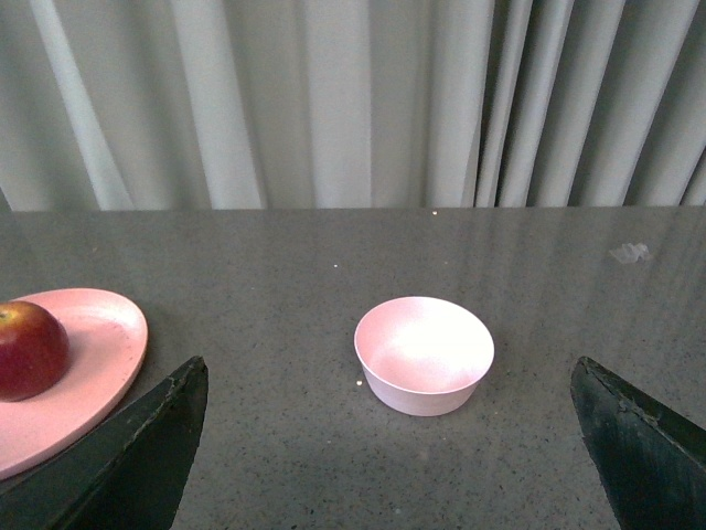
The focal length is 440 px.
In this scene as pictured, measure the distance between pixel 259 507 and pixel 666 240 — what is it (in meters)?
0.637

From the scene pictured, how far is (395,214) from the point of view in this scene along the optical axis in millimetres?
702

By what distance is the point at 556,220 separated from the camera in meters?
0.680

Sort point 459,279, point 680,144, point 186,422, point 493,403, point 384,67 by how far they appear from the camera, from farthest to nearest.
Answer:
point 680,144 > point 384,67 > point 459,279 > point 493,403 > point 186,422

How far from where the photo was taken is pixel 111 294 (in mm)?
478

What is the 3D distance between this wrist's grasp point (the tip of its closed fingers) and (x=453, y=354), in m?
0.344

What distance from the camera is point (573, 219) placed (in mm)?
682

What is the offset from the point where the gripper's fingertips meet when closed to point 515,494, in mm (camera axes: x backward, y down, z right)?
(-214, 139, 109)

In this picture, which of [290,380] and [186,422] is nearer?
[186,422]

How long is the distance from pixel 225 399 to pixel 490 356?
235 millimetres

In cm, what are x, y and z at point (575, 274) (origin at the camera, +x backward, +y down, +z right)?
(-55.1, 0.5, 27.9)

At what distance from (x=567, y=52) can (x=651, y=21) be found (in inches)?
3.94

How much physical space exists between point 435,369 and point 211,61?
492mm

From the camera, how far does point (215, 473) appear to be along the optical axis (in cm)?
32.9

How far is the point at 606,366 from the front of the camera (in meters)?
0.419

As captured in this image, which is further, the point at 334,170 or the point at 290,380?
the point at 334,170

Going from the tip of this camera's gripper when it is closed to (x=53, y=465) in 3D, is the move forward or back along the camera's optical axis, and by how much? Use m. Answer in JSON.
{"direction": "back", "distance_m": 0.034}

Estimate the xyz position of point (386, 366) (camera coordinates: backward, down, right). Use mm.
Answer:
(-418, 91, 31)

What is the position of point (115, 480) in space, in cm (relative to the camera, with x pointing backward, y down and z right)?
(-6.7, 3.2, -3.6)

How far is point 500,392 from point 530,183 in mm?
420

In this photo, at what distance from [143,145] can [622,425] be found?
2.367 feet

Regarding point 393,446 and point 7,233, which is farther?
point 7,233

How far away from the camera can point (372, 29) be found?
1.831 feet

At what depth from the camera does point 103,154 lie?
0.667 metres

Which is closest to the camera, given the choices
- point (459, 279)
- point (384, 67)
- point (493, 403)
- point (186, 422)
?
point (186, 422)

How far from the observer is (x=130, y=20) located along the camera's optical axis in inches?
22.64

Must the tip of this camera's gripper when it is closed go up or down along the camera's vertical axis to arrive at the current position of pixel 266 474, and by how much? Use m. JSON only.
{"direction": "down", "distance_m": 0.131}
